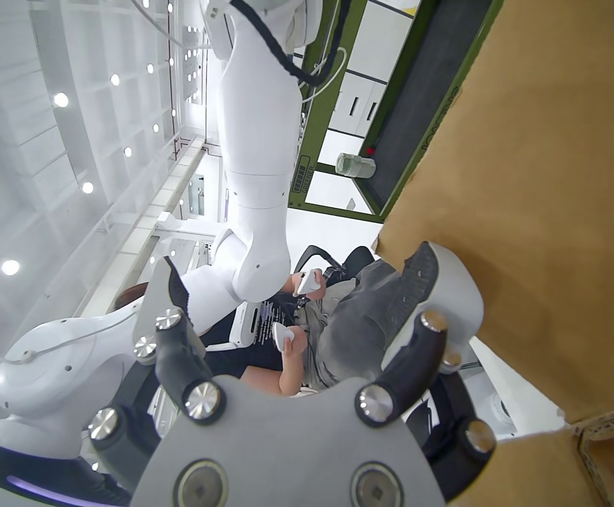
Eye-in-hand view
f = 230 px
In this image, is pixel [66, 242] over 2.9 metres away from the camera?
(A) Yes
(B) No
=> A
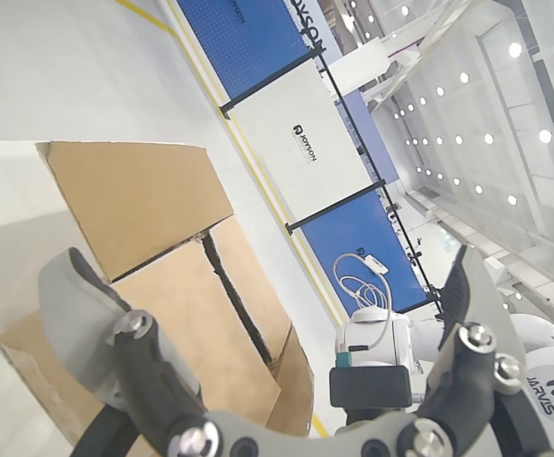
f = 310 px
In this image, is pixel [528, 9] over 2 metres away from the camera?
(A) No
(B) Yes
=> B
